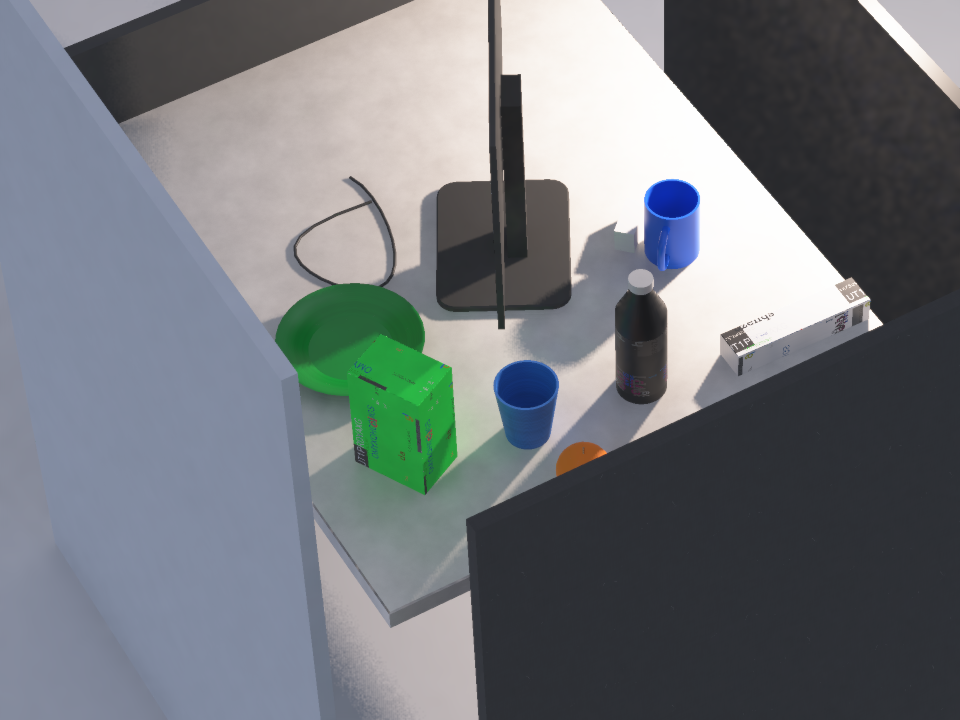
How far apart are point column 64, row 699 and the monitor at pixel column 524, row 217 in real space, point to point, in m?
1.1 m
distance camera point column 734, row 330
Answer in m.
4.7 m
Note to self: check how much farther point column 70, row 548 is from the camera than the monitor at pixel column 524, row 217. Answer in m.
0.7 m
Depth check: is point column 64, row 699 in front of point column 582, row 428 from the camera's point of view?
No
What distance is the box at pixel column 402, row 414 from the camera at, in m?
4.5 m
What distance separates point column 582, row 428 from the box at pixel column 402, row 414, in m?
0.3 m
